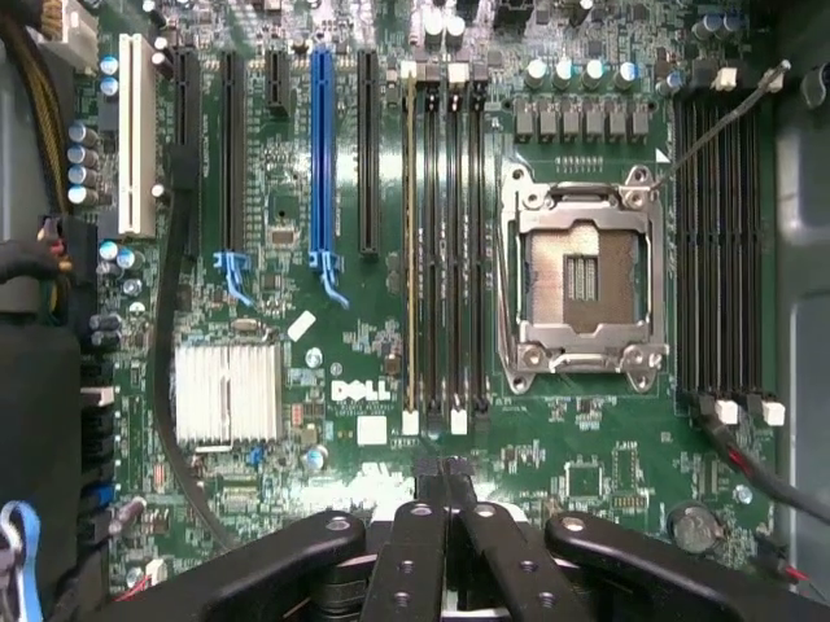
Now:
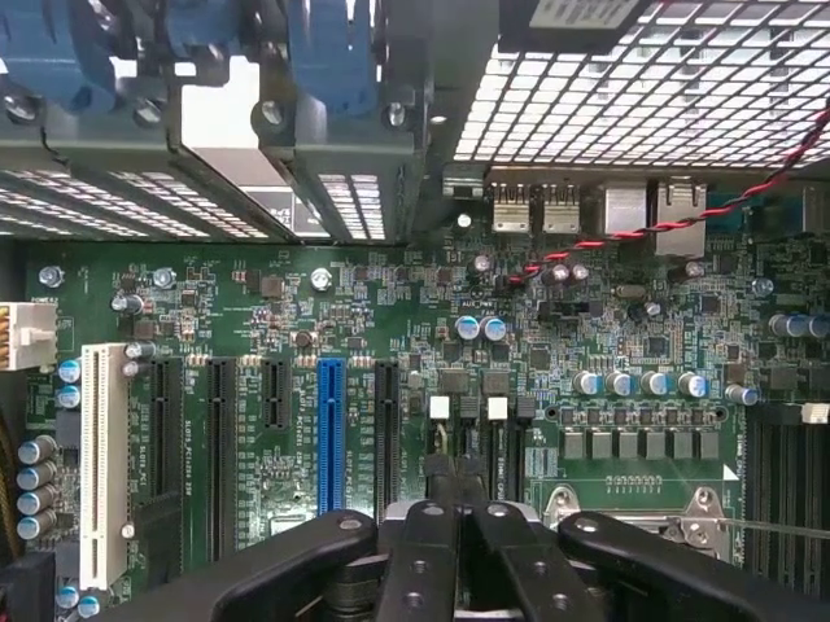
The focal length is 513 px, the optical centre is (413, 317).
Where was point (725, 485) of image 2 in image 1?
[658, 166]
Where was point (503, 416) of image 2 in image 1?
[462, 80]
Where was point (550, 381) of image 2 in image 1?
[505, 79]
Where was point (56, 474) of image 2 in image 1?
[98, 161]
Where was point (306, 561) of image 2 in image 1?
on the gripper
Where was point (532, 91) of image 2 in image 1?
out of view
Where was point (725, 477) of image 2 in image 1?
[658, 159]
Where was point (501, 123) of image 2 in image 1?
out of view
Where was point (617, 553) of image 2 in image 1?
on the gripper
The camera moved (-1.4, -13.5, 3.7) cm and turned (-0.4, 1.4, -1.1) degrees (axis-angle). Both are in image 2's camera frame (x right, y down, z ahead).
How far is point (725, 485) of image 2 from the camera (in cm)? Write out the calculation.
In image 1: (658, 166)
Lens distortion: small
With the camera's turn undone = (658, 166) rotated by (0.4, -1.4, 1.1) degrees = (646, 168)
Disparity in y = 168 - 485 = -317 px
Pixels from centre = 168 - 317 = -149 px
Depth = (focal length · move down - pixels from centre · move ahead) / disparity = (513 · (-13.5) - (-149) · 3.7) / (-317) = (-6925.5 - (-551.3)) / (-317) = -6374.2 / (-317) = 20.1 cm
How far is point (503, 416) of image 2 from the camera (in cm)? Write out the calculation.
In image 1: (462, 80)
Lens distortion: small
With the camera's turn undone = (462, 80) rotated by (0.4, -1.4, 1.1) degrees = (454, 77)
Disparity in y = 77 - 416 = -339 px
Pixels from centre = 77 - 317 = -240 px
Depth = (focal length · move down - pixels from centre · move ahead) / disparity = (513 · (-13.5) - (-240) · 3.7) / (-339) = (-6925.5 - (-888)) / (-339) = -6037.5 / (-339) = 17.8 cm
